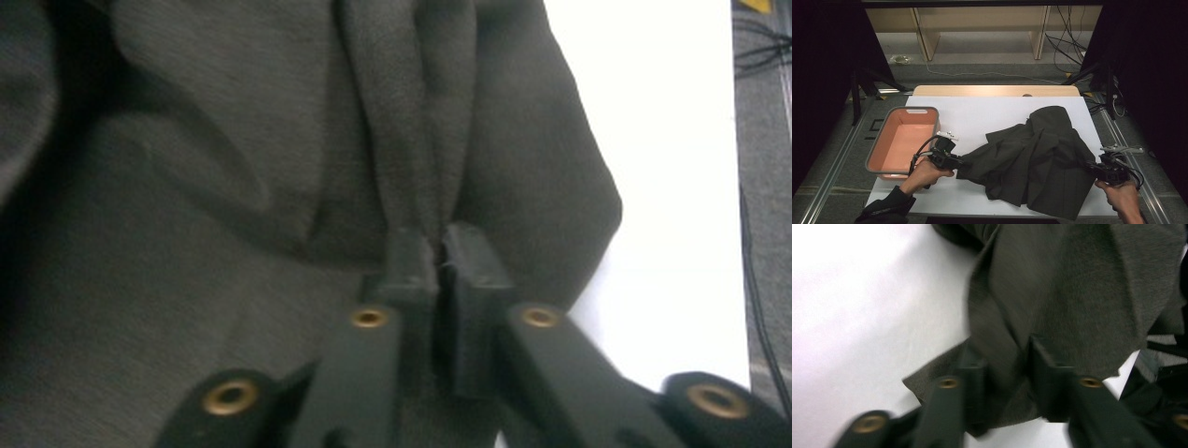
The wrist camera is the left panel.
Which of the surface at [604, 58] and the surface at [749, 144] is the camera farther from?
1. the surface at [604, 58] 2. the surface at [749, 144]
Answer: 2.
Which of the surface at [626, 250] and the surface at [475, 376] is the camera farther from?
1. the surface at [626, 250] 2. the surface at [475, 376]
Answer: 1.
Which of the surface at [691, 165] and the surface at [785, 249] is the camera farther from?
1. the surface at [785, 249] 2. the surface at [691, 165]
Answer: 1.
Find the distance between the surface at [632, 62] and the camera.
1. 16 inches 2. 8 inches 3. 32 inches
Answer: 2.
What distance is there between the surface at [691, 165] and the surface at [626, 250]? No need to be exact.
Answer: 2 inches
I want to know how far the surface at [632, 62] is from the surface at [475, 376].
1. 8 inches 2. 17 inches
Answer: 1.
